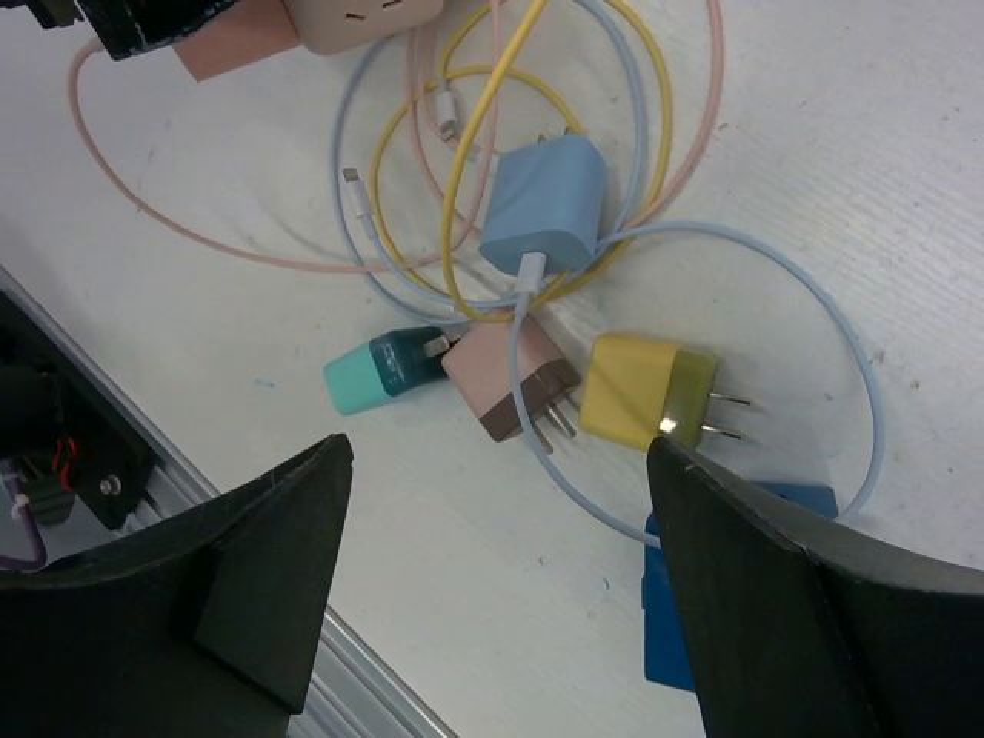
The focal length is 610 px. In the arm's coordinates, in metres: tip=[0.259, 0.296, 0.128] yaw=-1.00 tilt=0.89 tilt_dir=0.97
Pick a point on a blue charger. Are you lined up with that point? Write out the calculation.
Blue charger: pixel (664, 652)
Where the gripper would land if lowered straight down: (603, 408)
Error right in the picture ≈ 0.030 m
Error up in the picture ≈ -0.077 m
Picture right, in the arm's axes = (cos(yaw), sin(yaw)) = (cos(-1.00), sin(-1.00)) = (0.540, -0.841)
Picture up, in the arm's axes = (-sin(yaw), cos(yaw)) = (0.841, 0.540)
Move = error right × picture right + error up × picture up = 0.030 × (0.540, -0.841) + (-0.077) × (0.841, 0.540) = (-0.049, -0.067) m
Target = tip + move = (0.259, 0.296) + (-0.049, -0.067) = (0.210, 0.229) m
Distance to move = √((-0.049)² + (-0.067)²) = 0.083 m
Lined up (within 0.02 m)? 0.083 ≥ 0.02, so no
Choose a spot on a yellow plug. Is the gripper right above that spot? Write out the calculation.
Yellow plug: pixel (648, 388)
Where the gripper would land if lowered straight down: (603, 408)
Error right in the picture ≈ 0.016 m
Error up in the picture ≈ 0.009 m
Picture right, in the arm's axes = (cos(yaw), sin(yaw)) = (cos(-1.00), sin(-1.00)) = (0.540, -0.841)
Picture up, in the arm's axes = (-sin(yaw), cos(yaw)) = (0.841, 0.540)
Move = error right × picture right + error up × picture up = 0.016 × (0.540, -0.841) + 0.009 × (0.841, 0.540) = (0.016, -0.009) m
Target = tip + move = (0.259, 0.296) + (0.016, -0.009) = (0.275, 0.287) m
Distance to move = √(0.016² + (-0.009)²) = 0.018 m
Lined up (within 0.02 m)? 0.018 < 0.02, so yes
